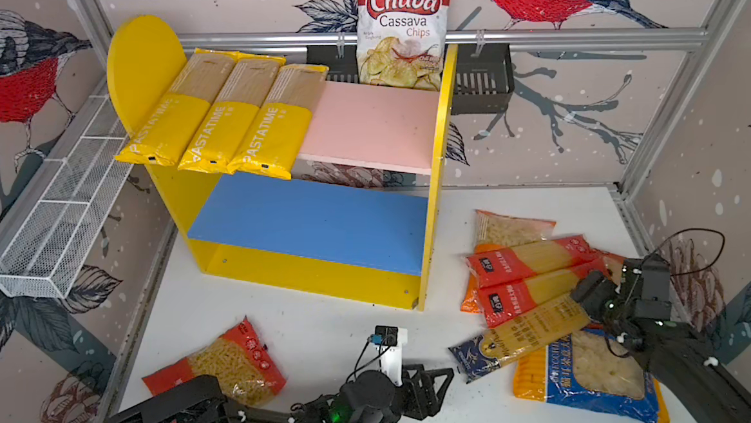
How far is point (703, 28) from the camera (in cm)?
93.4
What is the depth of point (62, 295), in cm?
65.9
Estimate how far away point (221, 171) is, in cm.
69.1
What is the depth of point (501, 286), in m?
0.970
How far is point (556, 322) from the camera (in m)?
0.904
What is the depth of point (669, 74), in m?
1.032
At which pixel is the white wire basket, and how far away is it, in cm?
(40, 262), 70.6 cm
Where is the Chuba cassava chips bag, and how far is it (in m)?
(402, 6), 0.858 m
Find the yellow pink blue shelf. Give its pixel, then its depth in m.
(357, 215), 0.997 m
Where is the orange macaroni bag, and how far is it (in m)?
(492, 230), 1.092 m
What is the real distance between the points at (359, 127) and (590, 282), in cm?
48.0
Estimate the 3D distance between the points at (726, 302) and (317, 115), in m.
0.869
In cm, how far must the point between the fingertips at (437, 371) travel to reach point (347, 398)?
23.6
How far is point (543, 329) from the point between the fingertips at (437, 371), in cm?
23.7
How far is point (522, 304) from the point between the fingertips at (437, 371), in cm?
25.6
